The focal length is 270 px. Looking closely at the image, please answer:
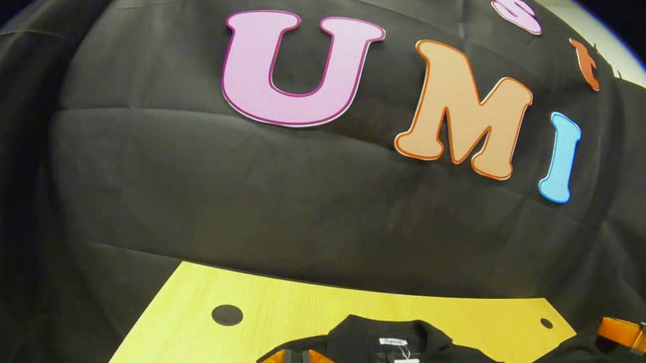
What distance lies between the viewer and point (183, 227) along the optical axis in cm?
47.9

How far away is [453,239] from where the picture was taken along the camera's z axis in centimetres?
55.3

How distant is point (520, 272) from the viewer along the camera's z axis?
56.3 centimetres

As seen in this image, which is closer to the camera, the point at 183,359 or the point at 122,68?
the point at 183,359

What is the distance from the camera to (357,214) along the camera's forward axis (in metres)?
0.524

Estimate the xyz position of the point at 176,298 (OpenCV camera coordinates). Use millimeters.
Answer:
(-237, 206, 337)

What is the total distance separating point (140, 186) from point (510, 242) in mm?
912

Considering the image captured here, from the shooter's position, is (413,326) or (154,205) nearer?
(413,326)

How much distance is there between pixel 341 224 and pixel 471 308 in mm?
398

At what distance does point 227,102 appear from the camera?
46.9 cm

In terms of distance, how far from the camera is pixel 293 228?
51.4cm

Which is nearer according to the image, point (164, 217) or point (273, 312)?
point (273, 312)

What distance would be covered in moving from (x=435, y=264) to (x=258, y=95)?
22.52 inches

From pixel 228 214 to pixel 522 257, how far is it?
0.769 m

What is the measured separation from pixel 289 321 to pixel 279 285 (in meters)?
0.101

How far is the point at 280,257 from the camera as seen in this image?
519 mm

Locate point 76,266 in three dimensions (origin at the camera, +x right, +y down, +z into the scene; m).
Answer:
(-0.655, 0.212, 0.431)

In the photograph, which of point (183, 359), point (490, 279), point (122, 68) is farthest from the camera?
point (490, 279)

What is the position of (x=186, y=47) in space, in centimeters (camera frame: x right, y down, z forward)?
(-26.8, -33.9, 43.4)

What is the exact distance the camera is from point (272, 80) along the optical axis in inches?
18.37

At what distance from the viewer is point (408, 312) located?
0.443m

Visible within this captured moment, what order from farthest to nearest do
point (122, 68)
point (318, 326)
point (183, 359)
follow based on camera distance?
point (122, 68), point (318, 326), point (183, 359)

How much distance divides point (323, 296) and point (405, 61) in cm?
54.2
